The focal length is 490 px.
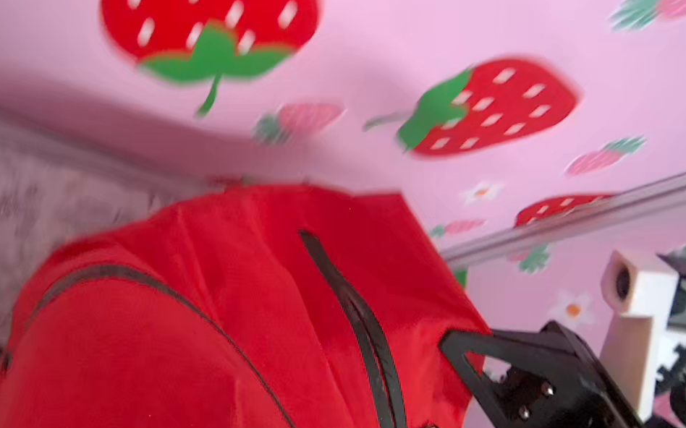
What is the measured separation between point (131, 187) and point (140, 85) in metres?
0.108

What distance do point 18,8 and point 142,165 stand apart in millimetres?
201

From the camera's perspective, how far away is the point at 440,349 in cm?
36.0

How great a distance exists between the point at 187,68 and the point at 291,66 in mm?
92

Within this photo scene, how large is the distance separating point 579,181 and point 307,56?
51.3 cm

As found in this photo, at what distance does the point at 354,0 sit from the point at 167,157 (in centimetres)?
24.9

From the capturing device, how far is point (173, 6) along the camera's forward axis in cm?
33.6

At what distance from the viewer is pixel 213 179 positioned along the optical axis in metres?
0.558

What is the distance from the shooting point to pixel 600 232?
82.0 centimetres

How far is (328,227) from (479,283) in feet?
1.913

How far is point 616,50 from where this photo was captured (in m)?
0.515

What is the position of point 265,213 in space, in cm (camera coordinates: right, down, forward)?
(-6.0, 0.0, 35.4)

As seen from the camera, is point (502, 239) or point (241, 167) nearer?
point (241, 167)

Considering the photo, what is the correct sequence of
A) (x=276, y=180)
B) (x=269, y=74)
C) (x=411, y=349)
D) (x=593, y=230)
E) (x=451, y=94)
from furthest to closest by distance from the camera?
(x=593, y=230)
(x=276, y=180)
(x=451, y=94)
(x=269, y=74)
(x=411, y=349)

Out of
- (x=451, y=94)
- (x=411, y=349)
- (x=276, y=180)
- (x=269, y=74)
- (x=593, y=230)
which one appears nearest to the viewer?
(x=411, y=349)

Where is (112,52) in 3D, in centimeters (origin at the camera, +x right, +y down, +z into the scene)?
(-18.5, -12.1, 35.6)

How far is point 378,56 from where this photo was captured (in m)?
0.442

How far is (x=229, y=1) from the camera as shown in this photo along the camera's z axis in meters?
0.346

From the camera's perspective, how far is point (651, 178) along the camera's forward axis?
0.818 meters

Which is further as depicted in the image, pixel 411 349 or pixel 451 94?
pixel 451 94

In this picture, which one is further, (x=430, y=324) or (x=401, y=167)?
(x=401, y=167)

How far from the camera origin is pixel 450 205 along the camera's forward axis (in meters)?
0.771

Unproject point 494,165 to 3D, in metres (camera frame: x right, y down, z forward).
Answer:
(0.183, -0.059, 0.675)
